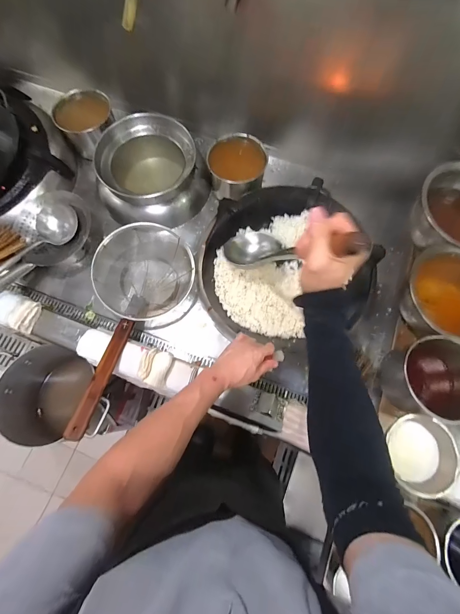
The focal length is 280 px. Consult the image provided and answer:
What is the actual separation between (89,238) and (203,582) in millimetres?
958

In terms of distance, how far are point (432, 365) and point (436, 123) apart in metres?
0.798

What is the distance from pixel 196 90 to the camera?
111.5 cm

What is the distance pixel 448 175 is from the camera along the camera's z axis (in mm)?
796

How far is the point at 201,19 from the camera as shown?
95.7cm

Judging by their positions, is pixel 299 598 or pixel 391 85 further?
pixel 391 85

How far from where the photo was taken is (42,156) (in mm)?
867

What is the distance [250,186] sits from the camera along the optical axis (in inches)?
36.65

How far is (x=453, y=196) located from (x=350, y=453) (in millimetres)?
870

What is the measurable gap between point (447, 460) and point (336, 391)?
495 mm

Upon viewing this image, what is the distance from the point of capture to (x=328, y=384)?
39.6cm

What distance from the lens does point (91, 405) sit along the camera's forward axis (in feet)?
2.085

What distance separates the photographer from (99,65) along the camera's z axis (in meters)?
1.086

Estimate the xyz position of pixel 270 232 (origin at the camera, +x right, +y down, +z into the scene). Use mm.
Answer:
(123, -224, 843)

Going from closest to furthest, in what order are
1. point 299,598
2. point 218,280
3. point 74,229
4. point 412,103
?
1. point 299,598
2. point 218,280
3. point 74,229
4. point 412,103

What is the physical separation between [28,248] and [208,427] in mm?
1059

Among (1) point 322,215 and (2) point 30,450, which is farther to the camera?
(2) point 30,450

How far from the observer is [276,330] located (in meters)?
0.736

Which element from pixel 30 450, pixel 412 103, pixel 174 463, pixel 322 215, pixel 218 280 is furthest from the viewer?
pixel 30 450

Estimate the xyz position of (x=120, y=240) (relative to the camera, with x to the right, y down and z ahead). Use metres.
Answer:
(-0.339, -0.206, 0.859)

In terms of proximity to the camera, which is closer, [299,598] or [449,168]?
[299,598]

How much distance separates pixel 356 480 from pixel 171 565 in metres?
0.232

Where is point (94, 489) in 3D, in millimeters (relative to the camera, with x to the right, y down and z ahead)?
(-172, 230, 351)
